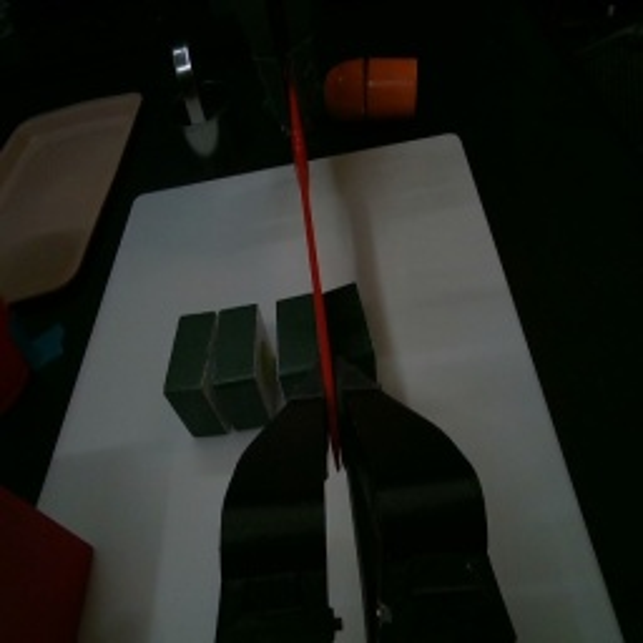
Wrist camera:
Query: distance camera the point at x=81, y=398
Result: ~23.0 centimetres.
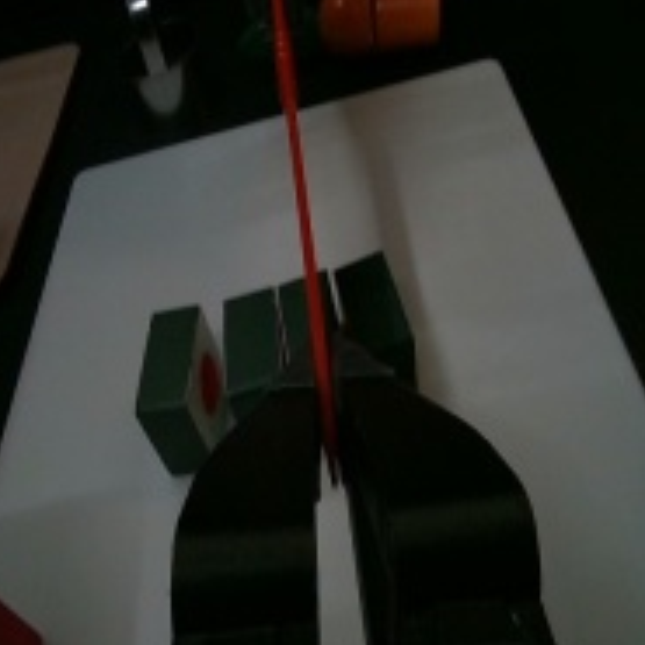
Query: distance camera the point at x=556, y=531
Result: ~17.4 centimetres.
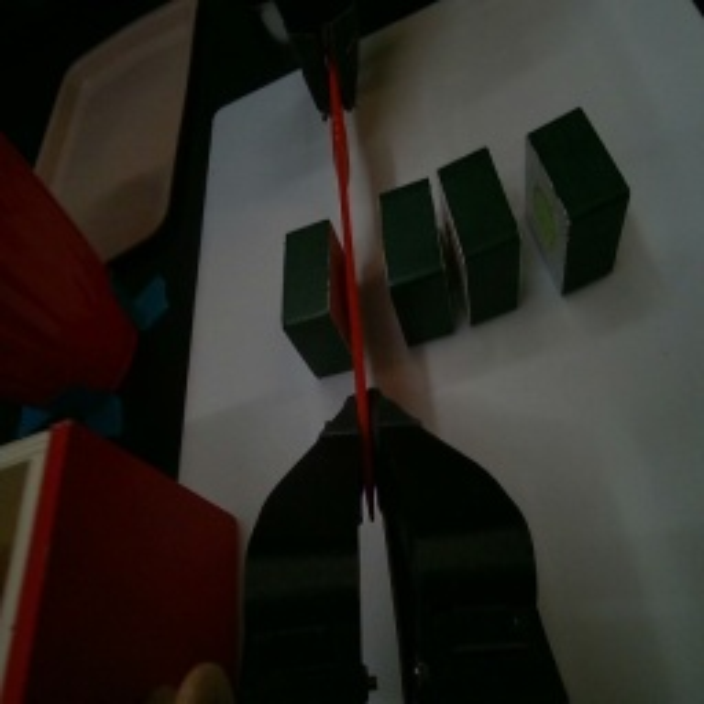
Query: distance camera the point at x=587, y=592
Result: ~12.5 centimetres.
